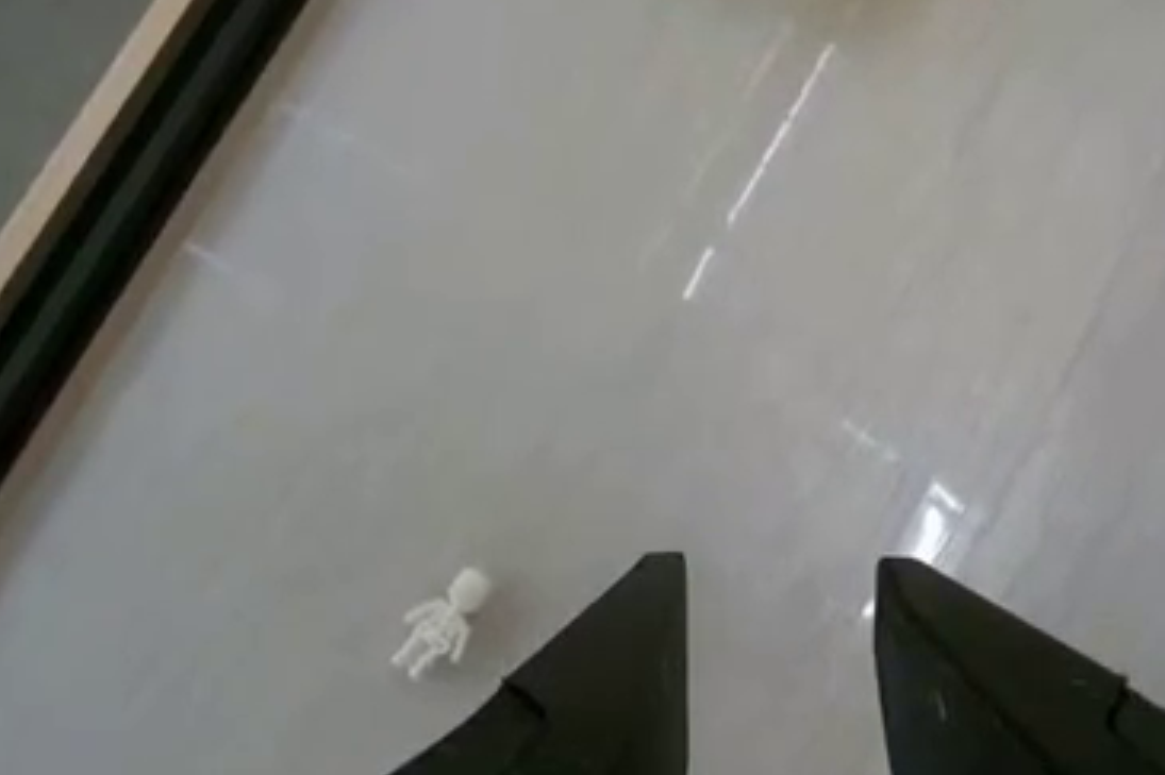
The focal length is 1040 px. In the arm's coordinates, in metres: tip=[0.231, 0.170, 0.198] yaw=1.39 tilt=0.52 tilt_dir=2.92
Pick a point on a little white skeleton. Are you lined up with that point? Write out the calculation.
Little white skeleton: at (438, 620)
Spot straight below the gripper: (711, 605)
Gap right in the picture ≈ -0.080 m
Gap up in the picture ≈ -0.004 m
Picture right, in the arm's axes = (cos(yaw), sin(yaw)) = (cos(1.39), sin(1.39)) = (0.180, 0.984)
Picture up, in the arm's axes = (-sin(yaw), cos(yaw)) = (-0.984, 0.180)
Move = gap right · picture right + gap up · picture up = -0.080 · (0.180, 0.984) + (-0.004) · (-0.984, 0.180) = (-0.010, -0.079) m
Target = tip + move = (0.231, 0.170) + (-0.010, -0.079) = (0.221, 0.091) m
Length of the move = √((-0.010)² + (-0.079)²) = 0.080 m
Lined up (within 0.02 m)? 0.080 ≥ 0.02, so no
